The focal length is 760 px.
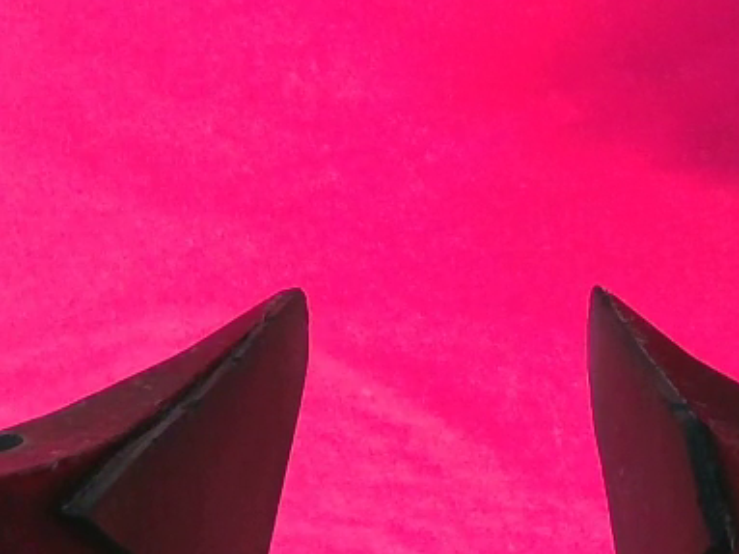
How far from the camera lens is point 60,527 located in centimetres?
6.7

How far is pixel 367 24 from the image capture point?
18.0cm

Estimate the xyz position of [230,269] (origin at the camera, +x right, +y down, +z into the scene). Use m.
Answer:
(-0.039, -0.003, 0.226)

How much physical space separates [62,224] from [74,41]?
0.187 feet

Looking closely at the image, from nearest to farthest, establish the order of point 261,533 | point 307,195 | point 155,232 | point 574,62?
point 261,533 → point 574,62 → point 307,195 → point 155,232

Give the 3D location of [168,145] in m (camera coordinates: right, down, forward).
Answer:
(-0.054, -0.036, 0.214)

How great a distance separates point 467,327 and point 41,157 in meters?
0.132

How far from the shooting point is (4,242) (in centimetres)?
25.0

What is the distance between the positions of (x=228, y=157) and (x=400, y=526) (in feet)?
0.426

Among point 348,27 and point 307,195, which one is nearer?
point 348,27

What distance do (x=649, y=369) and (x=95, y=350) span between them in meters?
0.203

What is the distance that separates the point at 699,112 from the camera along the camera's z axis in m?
0.163

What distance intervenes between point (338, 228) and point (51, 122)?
8.8 centimetres

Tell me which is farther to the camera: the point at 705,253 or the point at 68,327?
the point at 68,327

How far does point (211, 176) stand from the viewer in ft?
0.704

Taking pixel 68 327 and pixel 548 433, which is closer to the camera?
pixel 548 433

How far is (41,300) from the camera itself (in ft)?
0.838

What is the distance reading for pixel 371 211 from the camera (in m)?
0.203

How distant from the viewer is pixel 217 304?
0.234 metres

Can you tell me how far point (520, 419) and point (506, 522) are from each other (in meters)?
0.040

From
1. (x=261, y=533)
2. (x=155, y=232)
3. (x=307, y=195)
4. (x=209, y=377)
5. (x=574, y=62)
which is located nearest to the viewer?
(x=209, y=377)

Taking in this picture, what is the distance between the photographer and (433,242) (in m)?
0.201

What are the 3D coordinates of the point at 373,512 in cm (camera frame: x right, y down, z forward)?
(0.2, 7.6, 25.4)
